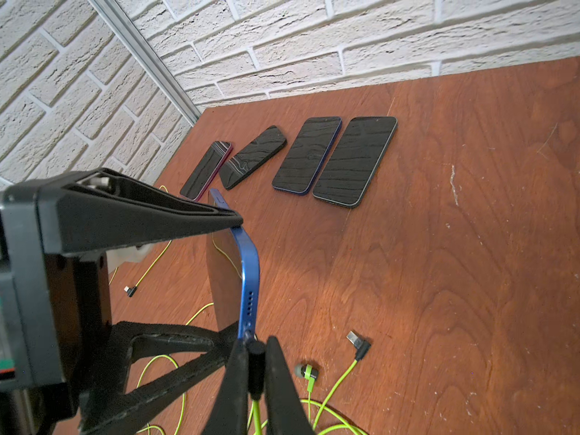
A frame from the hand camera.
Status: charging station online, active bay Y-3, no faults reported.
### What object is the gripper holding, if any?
A blue smartphone

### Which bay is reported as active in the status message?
Bay Y-3

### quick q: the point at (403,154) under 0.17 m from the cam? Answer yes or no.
No

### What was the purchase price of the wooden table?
The price of the table cannot be determined from the photo.

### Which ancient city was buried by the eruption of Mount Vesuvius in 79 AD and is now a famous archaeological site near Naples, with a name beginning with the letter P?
Pompeii

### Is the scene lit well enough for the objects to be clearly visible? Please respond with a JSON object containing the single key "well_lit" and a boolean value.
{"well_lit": true}

